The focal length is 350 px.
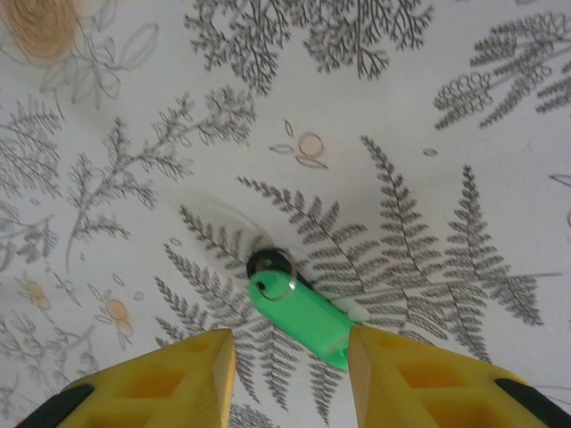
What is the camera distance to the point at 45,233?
0.547 ft

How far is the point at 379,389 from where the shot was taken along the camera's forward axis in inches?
2.62

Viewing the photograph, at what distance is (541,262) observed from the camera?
92mm

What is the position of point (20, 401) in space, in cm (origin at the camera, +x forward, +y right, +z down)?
(23.4, -18.2, 12.8)

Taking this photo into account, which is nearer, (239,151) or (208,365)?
(208,365)

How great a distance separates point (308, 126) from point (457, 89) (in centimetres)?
4.1

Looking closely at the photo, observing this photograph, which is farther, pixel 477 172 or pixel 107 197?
pixel 107 197

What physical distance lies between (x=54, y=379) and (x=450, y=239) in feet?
0.77

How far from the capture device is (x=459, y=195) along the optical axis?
0.09 m

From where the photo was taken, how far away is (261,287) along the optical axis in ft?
0.40

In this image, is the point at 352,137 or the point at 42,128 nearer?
the point at 352,137

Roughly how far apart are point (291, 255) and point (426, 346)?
0.178 ft

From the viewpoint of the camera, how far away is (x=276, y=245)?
0.12 m

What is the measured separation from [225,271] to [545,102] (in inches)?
4.33

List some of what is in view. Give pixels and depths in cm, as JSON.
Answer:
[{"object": "green key", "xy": [303, 314], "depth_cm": 11.7}]

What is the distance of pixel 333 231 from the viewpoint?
0.364 feet

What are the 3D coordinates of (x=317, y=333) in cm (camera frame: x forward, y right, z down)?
(11.9, 1.0, 4.1)

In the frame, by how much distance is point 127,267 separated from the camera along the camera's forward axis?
15.3 centimetres
